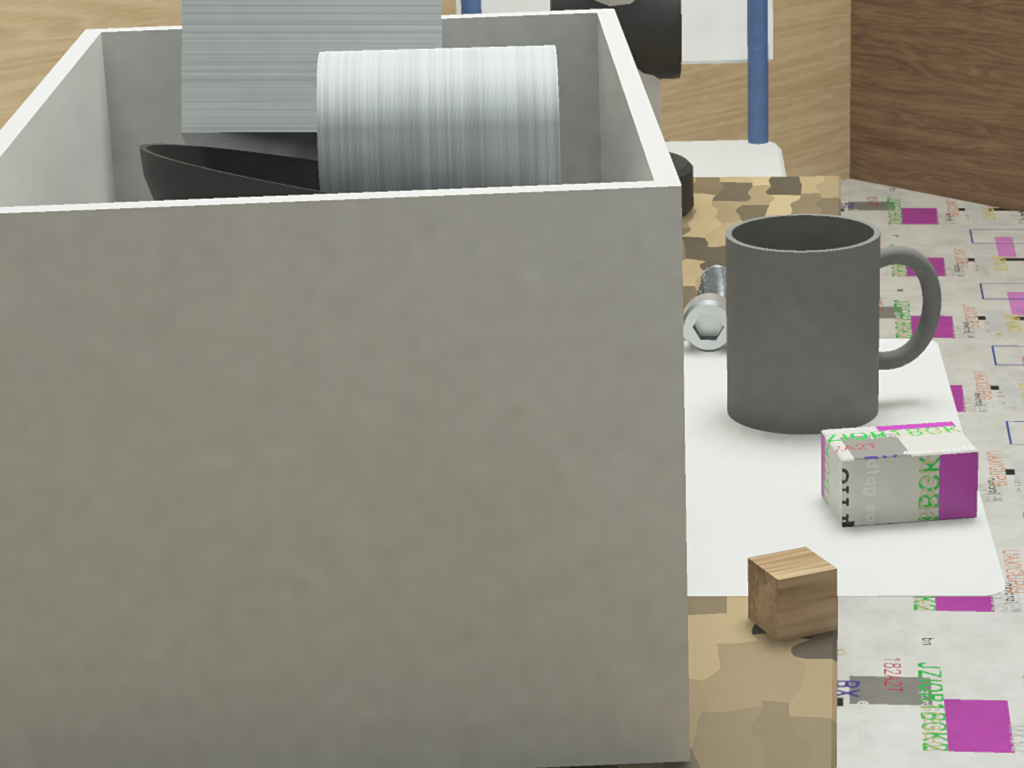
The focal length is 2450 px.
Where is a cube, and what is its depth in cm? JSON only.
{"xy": [792, 593], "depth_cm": 101.1}
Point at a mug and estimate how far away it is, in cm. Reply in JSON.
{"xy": [438, 119], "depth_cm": 97.2}
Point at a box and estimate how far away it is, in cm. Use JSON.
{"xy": [899, 474], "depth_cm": 112.9}
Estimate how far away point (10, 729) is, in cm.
90.5
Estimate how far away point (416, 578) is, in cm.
89.0
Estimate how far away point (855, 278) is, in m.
1.242
